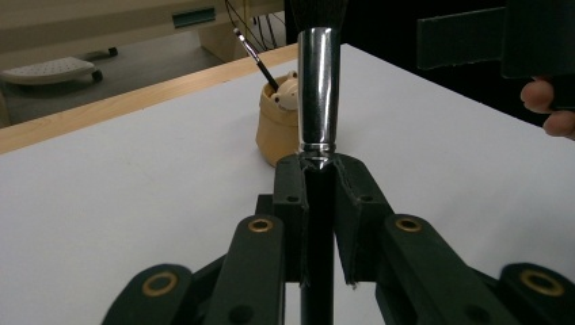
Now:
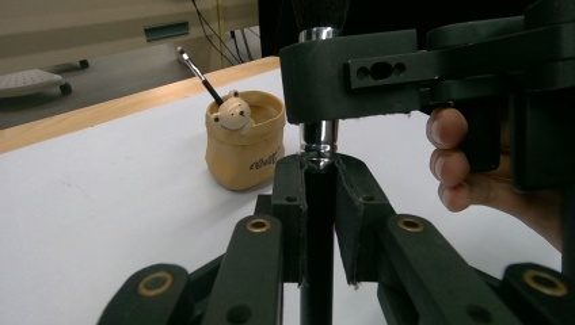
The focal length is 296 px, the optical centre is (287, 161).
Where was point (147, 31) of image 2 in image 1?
[174, 18]
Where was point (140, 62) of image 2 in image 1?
[166, 50]
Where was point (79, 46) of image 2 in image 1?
[111, 34]
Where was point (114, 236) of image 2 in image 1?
[176, 211]
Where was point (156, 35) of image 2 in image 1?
[184, 22]
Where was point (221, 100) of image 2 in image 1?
[275, 82]
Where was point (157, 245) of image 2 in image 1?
[218, 221]
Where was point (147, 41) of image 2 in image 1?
[175, 27]
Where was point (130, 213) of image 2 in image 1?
[189, 190]
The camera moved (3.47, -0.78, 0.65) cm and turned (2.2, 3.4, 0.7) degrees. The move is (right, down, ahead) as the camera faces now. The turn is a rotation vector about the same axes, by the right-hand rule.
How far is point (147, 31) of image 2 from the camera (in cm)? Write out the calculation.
In image 1: (174, 18)
Lens distortion: small
With the camera's turn undone = (174, 18) rotated by (-2.2, -3.4, -0.7) degrees = (154, 30)
Disparity in x = 154 - 147 = 7 px, too small to triangulate
Estimated depth ~ 133.6 cm
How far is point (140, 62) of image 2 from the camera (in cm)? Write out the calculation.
In image 1: (166, 50)
Lens distortion: small
With the camera's turn undone = (166, 50) rotated by (-2.2, -3.4, -0.7) degrees = (145, 62)
Disparity in x = 145 - 140 = 5 px, too small to triangulate
Estimated depth ~ 194.6 cm
